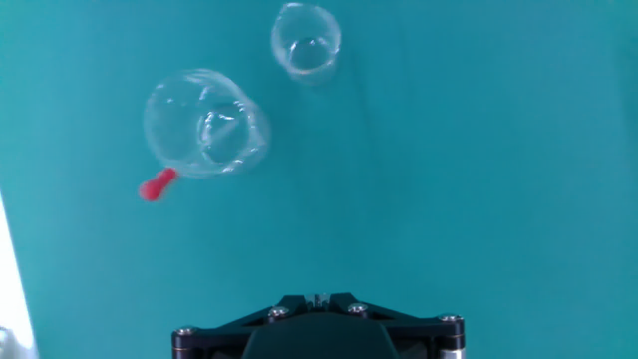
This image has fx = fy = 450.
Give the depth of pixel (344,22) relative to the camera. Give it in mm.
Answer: About 447 mm.
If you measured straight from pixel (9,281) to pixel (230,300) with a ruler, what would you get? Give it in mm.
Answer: About 239 mm.
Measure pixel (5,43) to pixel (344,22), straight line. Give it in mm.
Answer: About 354 mm.
